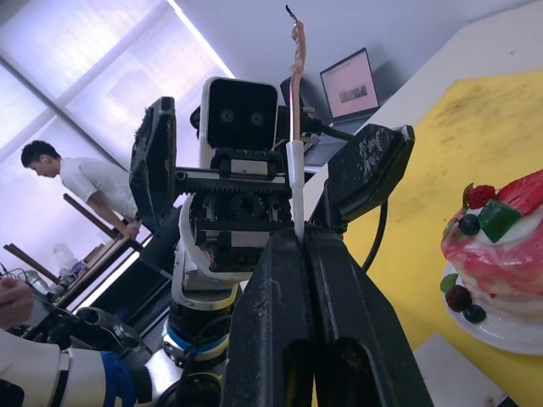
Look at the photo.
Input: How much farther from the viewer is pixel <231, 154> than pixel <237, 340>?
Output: Around 117 mm
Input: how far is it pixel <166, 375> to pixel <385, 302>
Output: Around 319 mm
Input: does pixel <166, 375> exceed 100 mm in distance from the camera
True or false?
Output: True
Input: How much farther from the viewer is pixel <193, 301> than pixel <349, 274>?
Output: Around 226 mm
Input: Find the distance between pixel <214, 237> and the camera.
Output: Around 150 mm
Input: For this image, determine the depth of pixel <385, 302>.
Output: Around 66 mm
